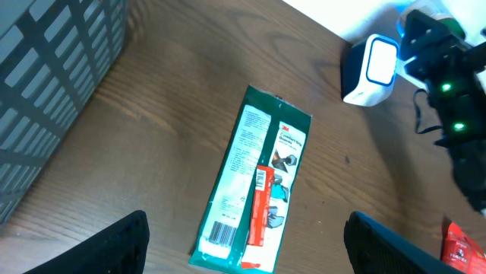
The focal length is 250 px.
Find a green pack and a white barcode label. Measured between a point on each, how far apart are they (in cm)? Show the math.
Green pack: pixel (272, 125), depth ≈ 43.5 cm
White barcode label: pixel (223, 231), depth ≈ 36.7 cm
Difference in the image plane ≈ 17.9 cm
Depth difference = 43.5 − 36.7 = 6.8 cm
Total distance = √(difference in the image plane² + depth difference²) = √(17.9² + 6.8²) = 19.1 cm
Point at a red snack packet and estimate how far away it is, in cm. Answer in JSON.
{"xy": [463, 254], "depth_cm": 53.1}
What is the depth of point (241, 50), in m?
0.453
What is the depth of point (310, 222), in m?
0.438
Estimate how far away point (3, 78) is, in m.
0.156
